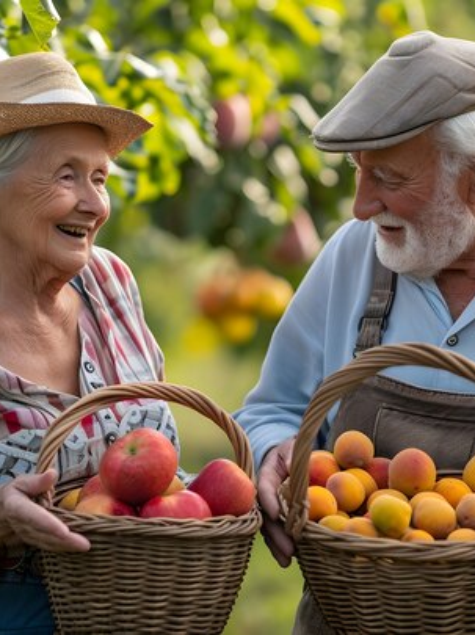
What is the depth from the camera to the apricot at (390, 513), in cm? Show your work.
Opposite edges: (390, 494), (390, 537)
Actual span across the view ≈ 6.8 cm
Apparent span = 537 − 494 = 43 px
Focal length ≈ 3080 px
Depth = focal length × actual span / apparent span = 3080 × 6.8 / 43 = 487.1 cm
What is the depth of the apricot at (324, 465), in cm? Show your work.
Opposite edges: (324, 450), (324, 486)
Actual span across the view ≈ 6.0 cm
Apparent span = 486 − 450 = 36 px
Depth = focal length × actual span / apparent span = 3080 × 6.0 / 36 = 513.3 cm
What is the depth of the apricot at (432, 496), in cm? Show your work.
Opposite edges: (409, 502), (447, 500)
Actual span across the view ≈ 6.0 cm
Apparent span = √((447 − 409)² + (502 − 500)²) = 38 px
Depth = focal length × actual span / apparent span = 3080 × 6.0 / 38 = 486.3 cm
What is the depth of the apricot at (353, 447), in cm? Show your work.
Opposite edges: (333, 449), (374, 449)
Actual span across the view ≈ 7.1 cm
Apparent span = 374 − 333 = 41 px
Depth = focal length × actual span / apparent span = 3080 × 7.1 / 41 = 533.4 cm
